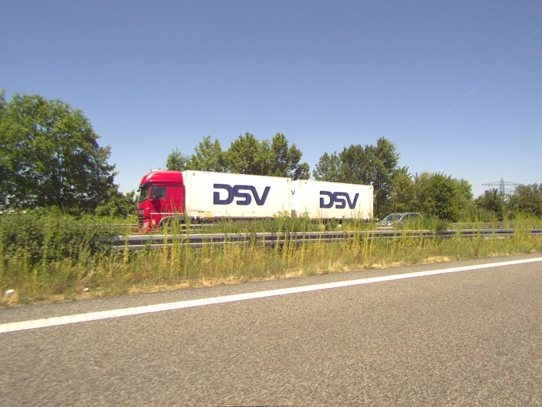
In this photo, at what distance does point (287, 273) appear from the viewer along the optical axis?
744 cm

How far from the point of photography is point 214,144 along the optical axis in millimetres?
34185

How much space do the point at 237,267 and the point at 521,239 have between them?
41.7 feet

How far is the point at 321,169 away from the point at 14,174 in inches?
1200

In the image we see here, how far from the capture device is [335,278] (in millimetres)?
7004

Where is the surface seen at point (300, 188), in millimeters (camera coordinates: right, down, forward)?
(2142, -1026, 24639)

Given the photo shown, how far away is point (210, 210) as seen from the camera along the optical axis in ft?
67.6

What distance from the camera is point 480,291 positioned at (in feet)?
21.1

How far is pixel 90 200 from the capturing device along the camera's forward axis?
27.1m

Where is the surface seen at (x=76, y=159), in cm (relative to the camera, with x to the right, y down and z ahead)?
(-1619, -353, 2684)

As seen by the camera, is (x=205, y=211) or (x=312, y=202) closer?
(x=205, y=211)

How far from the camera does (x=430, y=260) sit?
10.1 meters

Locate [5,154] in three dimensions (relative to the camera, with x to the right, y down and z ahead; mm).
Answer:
(-18755, -3354, 22638)

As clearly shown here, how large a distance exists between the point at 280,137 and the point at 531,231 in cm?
2282

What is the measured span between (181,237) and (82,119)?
83.4ft

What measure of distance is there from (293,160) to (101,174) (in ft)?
62.9

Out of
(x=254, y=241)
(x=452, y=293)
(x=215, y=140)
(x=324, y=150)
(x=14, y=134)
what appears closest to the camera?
(x=452, y=293)

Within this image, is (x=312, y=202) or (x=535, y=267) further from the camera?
(x=312, y=202)

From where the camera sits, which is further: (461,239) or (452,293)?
(461,239)

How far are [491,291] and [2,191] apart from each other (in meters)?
29.0

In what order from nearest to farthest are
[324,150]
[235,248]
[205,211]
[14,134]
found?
[235,248] → [205,211] → [14,134] → [324,150]

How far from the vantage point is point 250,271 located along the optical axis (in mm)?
7198

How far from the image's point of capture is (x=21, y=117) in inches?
943
